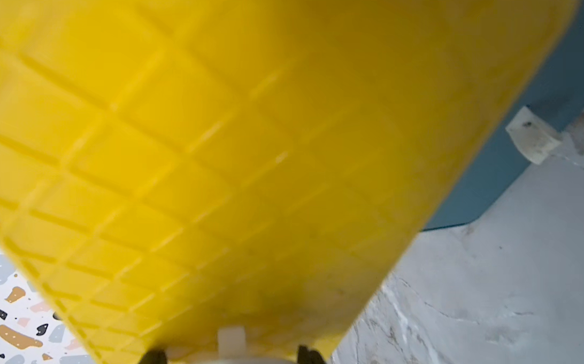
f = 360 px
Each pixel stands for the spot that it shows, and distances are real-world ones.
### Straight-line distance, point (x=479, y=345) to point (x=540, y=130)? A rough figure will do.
0.17 m

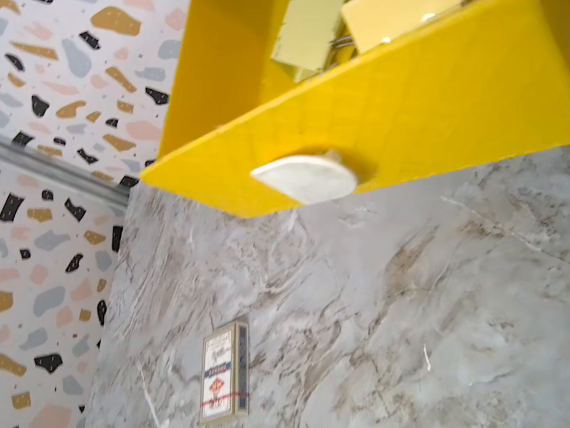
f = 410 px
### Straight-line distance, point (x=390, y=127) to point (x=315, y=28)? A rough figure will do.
0.11 m

